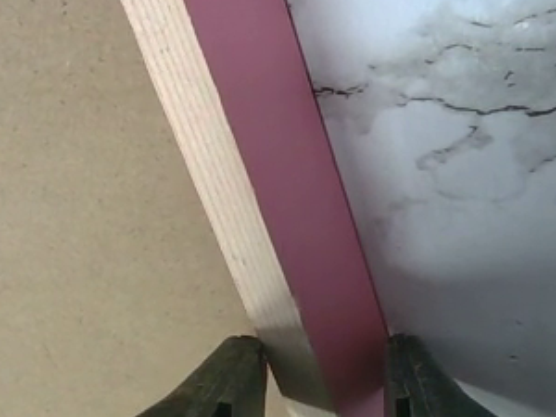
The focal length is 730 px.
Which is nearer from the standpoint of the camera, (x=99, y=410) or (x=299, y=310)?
(x=299, y=310)

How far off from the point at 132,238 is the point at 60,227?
0.024 metres

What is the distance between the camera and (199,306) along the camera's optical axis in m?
0.175

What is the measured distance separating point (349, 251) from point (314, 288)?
0.010m

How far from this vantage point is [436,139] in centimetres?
11.7

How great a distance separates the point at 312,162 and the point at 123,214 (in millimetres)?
59

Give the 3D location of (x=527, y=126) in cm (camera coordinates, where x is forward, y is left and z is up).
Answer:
(10.4, -3.7, 1.2)

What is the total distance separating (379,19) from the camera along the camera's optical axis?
0.369ft

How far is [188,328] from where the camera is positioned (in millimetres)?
181

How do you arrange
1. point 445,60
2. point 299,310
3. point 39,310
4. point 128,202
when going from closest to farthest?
point 445,60
point 299,310
point 128,202
point 39,310

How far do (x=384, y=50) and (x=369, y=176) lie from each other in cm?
2.5

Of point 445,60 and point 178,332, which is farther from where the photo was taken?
point 178,332

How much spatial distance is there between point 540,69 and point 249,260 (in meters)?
0.063

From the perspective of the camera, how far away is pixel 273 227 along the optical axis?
0.427 feet

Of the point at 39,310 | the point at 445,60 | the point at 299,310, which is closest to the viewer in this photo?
the point at 445,60

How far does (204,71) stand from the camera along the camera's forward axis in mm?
120

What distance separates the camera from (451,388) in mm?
105

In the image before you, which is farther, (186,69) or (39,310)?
(39,310)

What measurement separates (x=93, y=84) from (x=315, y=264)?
62 mm

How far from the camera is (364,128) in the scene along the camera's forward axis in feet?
0.413

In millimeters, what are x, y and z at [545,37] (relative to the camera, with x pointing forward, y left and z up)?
(96, -36, 23)

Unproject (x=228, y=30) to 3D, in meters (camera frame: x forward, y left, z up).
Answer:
(0.120, 0.008, 0.028)

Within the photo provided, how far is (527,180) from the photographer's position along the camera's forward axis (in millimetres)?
109
